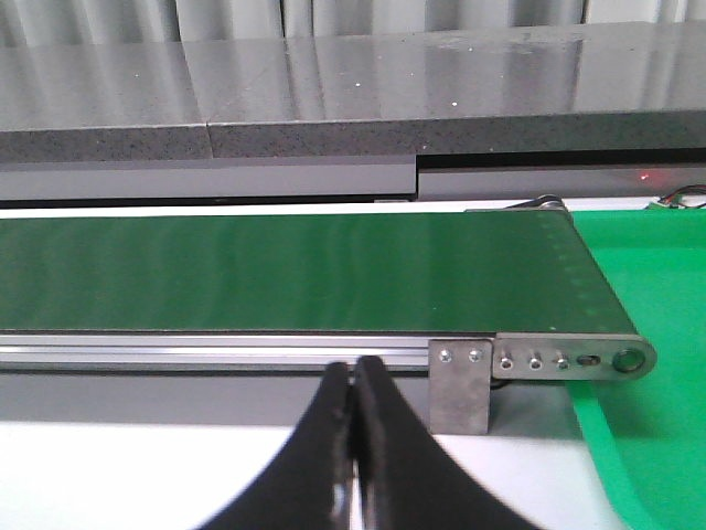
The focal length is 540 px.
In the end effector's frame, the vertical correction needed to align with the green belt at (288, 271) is 66 mm down.
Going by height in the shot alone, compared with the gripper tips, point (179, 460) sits lower.
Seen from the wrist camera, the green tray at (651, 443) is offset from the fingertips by 163 mm right.
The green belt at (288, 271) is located 245 mm from the end effector's fingertips.
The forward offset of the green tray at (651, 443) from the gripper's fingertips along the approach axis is 150 mm.
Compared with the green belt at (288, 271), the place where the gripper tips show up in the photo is lower.
